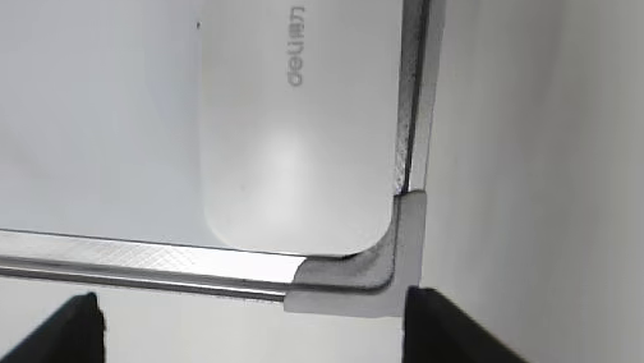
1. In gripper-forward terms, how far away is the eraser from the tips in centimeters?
8.5
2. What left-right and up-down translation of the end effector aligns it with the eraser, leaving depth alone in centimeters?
right by 1.7 and up by 2.0
